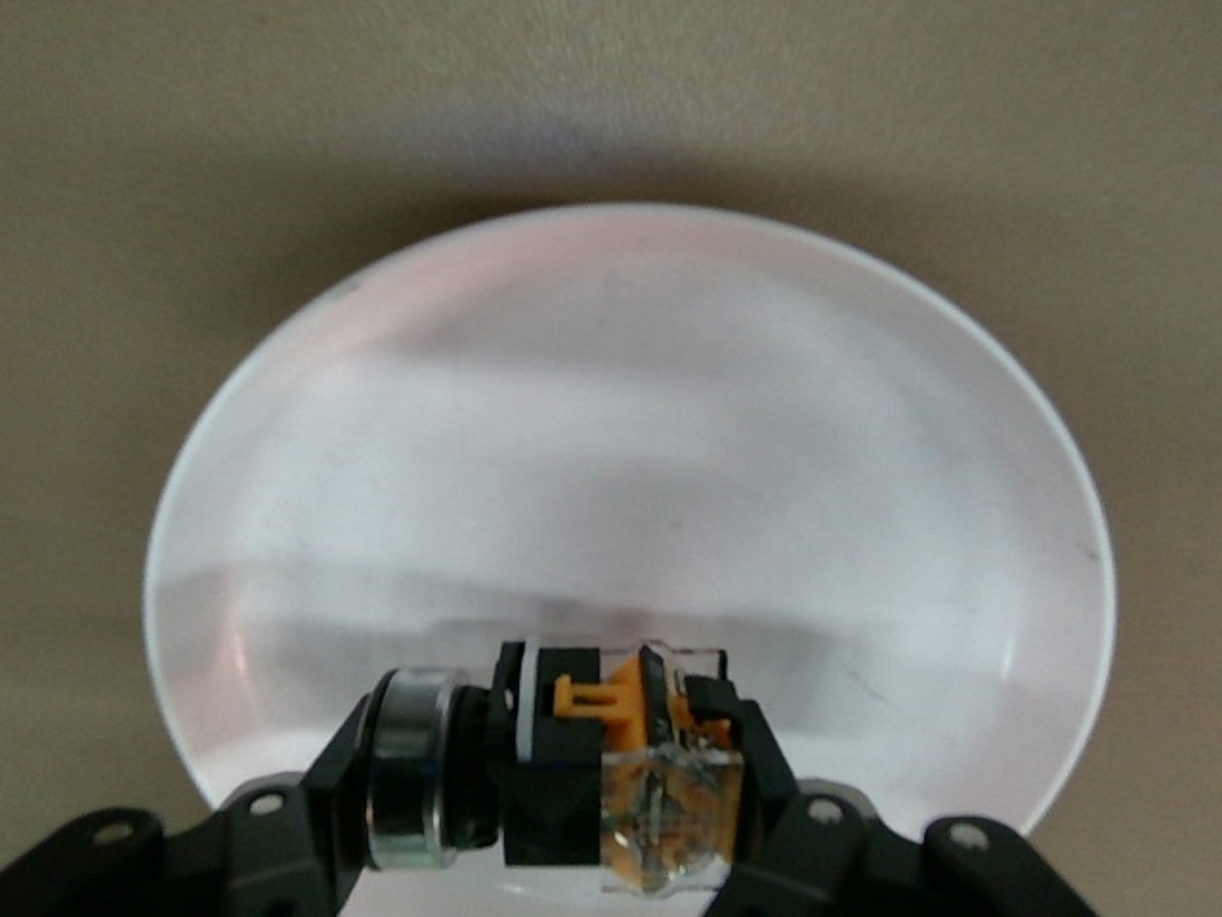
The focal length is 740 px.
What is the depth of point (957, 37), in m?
0.116
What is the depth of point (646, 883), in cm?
12.3
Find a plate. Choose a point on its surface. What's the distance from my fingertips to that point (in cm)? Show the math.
Where the fingertips would meet: pixel (567, 730), depth ≈ 16.4 cm
Plate: pixel (613, 425), depth ≈ 13.8 cm
Forward = object depth − fingertip depth = 13.8 − 16.4 = -2.6 cm
Right of the fingertips ≈ 1.0 cm
Down from the fingertips ≈ -6.7 cm
Straight-line distance = √(forward² + right² + down²) = √((-2.6)² + 1.0² + (-6.7)²) = 7.3 cm
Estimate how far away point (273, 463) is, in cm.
13.5
